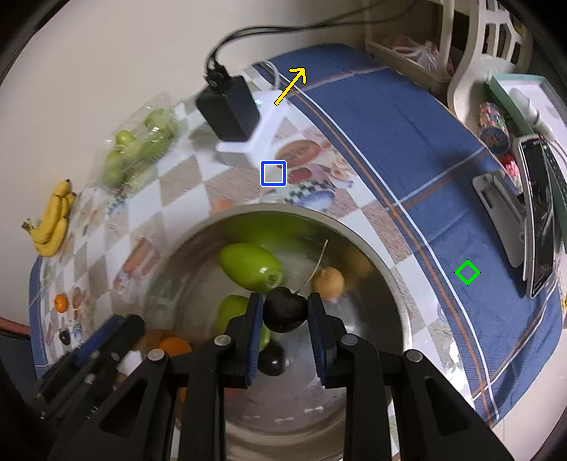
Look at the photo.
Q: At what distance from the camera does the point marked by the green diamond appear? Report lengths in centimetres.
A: 14.9 cm
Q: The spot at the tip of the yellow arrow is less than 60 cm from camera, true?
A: yep
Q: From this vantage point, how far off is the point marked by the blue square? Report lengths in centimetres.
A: 22.7 cm
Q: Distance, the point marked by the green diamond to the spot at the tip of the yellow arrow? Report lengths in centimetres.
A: 38.6 cm
